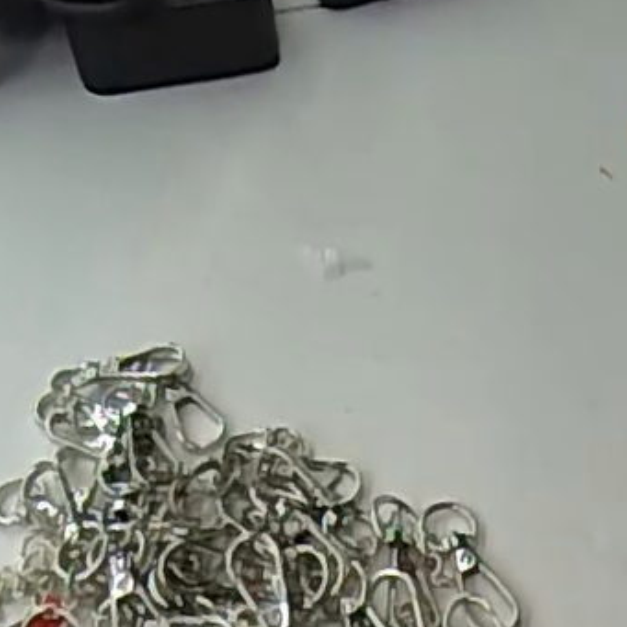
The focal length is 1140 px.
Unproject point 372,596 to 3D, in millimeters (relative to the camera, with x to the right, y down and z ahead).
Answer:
(15, 70, 284)

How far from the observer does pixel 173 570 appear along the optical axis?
0.955 ft

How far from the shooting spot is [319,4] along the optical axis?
18.72 inches

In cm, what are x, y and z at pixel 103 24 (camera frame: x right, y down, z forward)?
(-7.6, -10.5, 42.2)

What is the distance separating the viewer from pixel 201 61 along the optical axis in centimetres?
43.9

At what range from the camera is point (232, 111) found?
447 millimetres

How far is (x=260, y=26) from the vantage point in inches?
17.31

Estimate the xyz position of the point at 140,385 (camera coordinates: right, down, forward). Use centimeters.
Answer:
(-4.9, 2.0, 33.6)

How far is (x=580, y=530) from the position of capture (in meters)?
0.298

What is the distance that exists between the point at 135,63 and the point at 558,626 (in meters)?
0.265

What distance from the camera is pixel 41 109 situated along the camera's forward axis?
0.447 m

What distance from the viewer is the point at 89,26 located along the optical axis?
0.425m

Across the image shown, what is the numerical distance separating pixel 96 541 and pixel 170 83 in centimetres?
20.8

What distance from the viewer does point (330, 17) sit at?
46.9 centimetres
